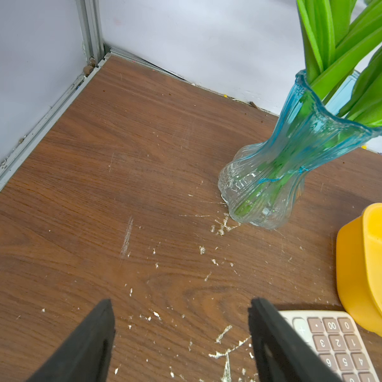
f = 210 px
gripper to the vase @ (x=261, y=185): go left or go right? right
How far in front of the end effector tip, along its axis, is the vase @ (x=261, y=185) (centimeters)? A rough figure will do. 17 centimeters
